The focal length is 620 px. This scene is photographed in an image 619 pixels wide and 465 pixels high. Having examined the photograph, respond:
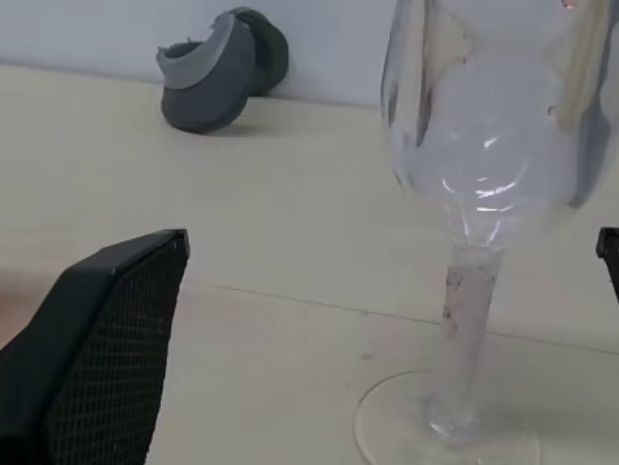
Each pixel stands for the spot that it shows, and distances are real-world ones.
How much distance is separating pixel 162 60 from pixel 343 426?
0.380 m

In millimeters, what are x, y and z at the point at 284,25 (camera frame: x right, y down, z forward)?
(-26, -219, 639)

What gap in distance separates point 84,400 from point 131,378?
0.013 meters

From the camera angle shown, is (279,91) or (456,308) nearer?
(456,308)

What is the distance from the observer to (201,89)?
20.28 inches

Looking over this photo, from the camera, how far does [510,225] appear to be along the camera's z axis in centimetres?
17.6

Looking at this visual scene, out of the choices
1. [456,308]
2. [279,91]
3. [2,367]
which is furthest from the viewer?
[279,91]

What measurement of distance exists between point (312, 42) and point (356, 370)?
0.445m

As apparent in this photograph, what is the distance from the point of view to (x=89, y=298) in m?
0.072

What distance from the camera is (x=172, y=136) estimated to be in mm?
560

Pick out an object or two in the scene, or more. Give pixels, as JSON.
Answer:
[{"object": "clear stemmed wine glass", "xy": [504, 136]}]

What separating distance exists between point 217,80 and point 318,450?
0.350 meters

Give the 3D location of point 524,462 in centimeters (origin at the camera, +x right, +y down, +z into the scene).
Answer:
(8.2, 8.7, 23.6)

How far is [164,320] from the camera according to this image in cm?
9.4

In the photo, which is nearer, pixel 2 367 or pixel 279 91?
pixel 2 367

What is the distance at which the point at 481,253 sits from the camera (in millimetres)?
193

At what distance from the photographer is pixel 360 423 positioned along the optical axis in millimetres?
251

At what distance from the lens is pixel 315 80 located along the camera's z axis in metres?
0.656
